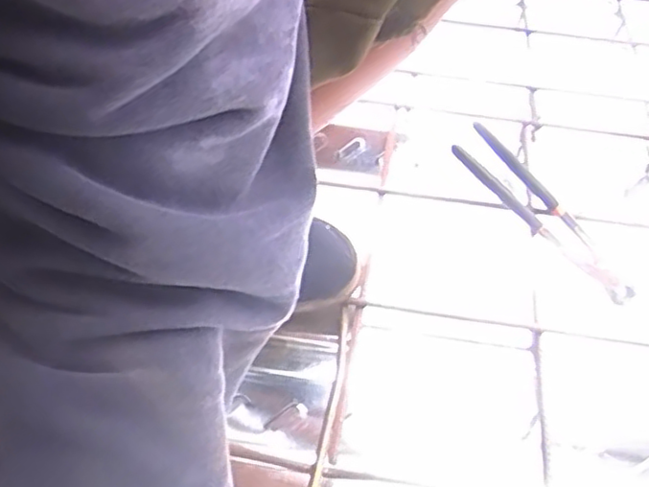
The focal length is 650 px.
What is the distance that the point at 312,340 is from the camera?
541mm

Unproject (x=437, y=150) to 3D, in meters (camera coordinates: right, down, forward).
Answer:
(0.129, -0.105, 0.733)

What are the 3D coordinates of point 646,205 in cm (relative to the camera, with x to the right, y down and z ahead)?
(36.0, -4.2, 70.7)

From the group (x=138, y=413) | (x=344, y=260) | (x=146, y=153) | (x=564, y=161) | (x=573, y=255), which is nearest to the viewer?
(x=146, y=153)

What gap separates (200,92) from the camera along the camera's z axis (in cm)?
20.3

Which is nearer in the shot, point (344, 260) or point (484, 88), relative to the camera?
point (344, 260)

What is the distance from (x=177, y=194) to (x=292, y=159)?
0.061 metres

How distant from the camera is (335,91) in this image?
0.319 metres

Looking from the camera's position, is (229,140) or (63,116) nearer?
(63,116)

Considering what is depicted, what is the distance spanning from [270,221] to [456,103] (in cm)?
63.8

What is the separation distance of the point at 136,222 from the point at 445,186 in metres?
0.575

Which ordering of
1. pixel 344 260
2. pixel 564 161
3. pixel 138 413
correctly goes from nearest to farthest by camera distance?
pixel 138 413 → pixel 344 260 → pixel 564 161

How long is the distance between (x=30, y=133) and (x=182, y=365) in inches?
3.86

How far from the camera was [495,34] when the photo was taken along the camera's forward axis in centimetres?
93.8

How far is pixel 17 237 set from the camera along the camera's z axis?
0.696 feet

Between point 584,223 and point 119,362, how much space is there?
0.517 metres

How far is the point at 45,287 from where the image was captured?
0.220 metres

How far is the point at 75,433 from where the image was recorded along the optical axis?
232mm

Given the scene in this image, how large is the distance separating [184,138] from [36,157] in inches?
1.69

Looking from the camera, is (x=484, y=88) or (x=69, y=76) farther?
(x=484, y=88)

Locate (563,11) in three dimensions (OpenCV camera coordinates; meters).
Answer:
(0.396, -0.386, 1.056)

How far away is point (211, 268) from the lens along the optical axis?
226mm

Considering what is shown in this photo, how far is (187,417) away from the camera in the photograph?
24.3 centimetres
